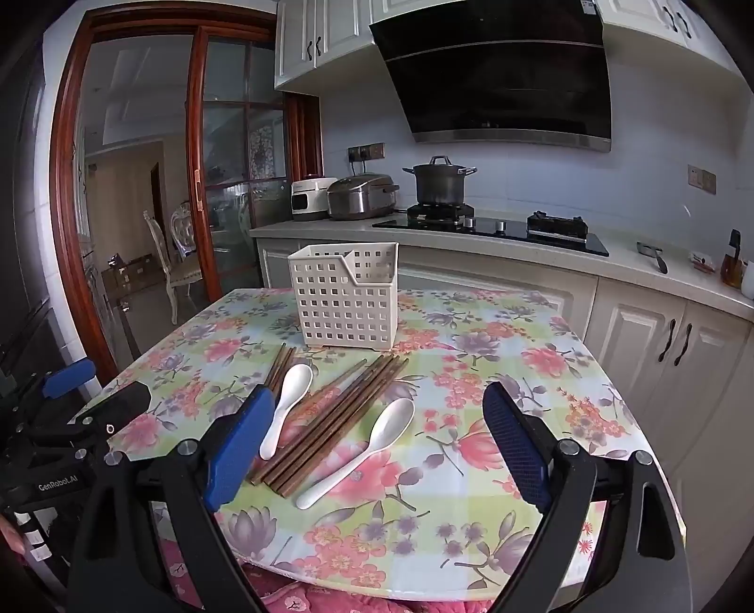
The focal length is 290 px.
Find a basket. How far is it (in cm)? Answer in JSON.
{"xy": [347, 284], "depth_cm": 39.6}
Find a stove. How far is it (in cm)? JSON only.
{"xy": [571, 235], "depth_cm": 76.4}
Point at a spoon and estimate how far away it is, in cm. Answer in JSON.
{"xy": [394, 420], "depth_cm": 29.4}
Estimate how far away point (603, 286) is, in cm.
58.8
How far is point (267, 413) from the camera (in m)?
0.107
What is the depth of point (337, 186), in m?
1.255
